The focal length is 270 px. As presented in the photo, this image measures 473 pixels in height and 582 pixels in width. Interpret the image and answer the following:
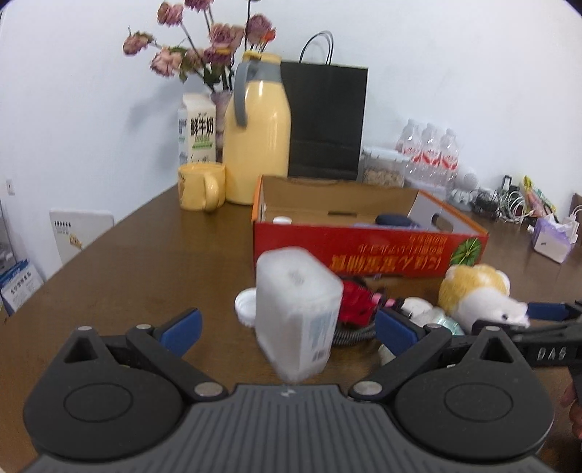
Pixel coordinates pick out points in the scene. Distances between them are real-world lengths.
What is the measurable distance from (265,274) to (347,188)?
0.368m

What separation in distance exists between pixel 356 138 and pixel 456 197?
1.261 ft

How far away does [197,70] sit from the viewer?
20.67 inches

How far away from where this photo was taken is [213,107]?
55.6cm

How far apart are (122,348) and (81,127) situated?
1.053 meters

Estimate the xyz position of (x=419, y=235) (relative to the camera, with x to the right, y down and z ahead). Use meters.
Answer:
(0.155, -0.009, 0.297)

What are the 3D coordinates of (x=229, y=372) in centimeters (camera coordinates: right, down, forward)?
(-4.6, 10.1, 19.2)

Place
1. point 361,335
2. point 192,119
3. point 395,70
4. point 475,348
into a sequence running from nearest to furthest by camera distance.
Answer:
point 475,348, point 361,335, point 192,119, point 395,70

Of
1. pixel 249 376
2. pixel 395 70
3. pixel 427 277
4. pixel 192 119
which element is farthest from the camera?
pixel 395 70

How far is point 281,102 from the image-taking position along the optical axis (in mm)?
486

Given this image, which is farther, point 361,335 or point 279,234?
point 279,234

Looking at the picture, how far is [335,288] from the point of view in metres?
0.170

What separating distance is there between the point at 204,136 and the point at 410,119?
547mm

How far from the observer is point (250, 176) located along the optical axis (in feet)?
1.687

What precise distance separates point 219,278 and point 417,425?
284 millimetres

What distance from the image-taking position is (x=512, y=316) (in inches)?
6.88

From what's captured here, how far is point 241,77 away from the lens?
40.2 cm

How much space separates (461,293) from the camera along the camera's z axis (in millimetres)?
228

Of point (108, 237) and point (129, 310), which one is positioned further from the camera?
point (108, 237)

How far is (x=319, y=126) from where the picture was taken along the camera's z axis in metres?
0.602

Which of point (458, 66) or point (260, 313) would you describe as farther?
point (458, 66)

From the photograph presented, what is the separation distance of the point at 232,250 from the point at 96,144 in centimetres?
80.0

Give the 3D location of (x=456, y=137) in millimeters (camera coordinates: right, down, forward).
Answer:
(510, -322, 670)
